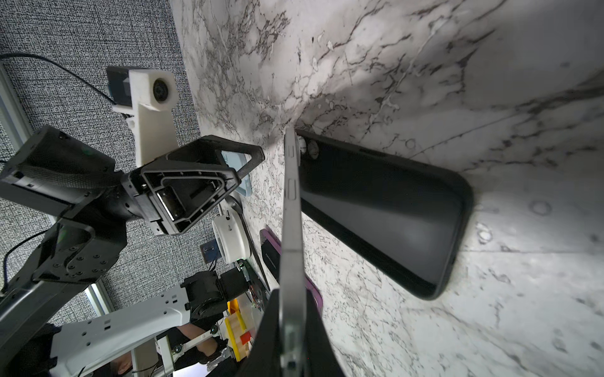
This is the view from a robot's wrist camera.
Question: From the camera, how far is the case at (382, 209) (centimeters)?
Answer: 13.4cm

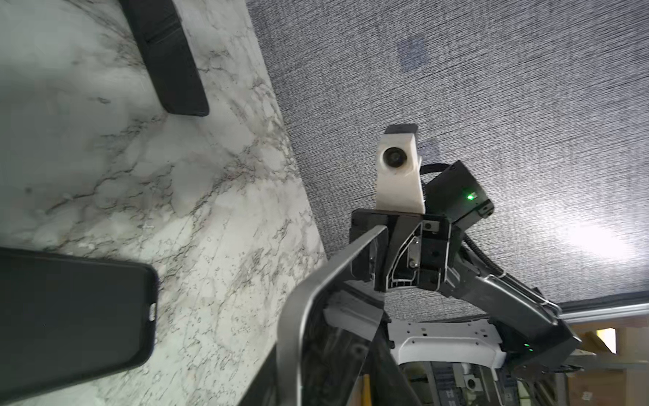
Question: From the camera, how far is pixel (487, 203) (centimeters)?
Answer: 28.4cm

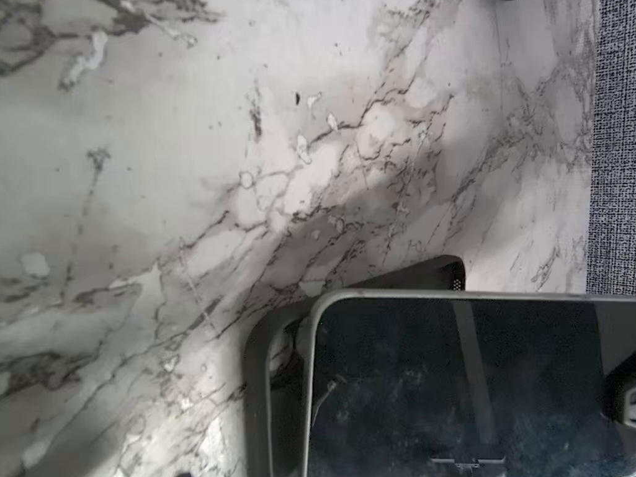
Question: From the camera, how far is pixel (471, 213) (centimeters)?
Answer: 25.8cm

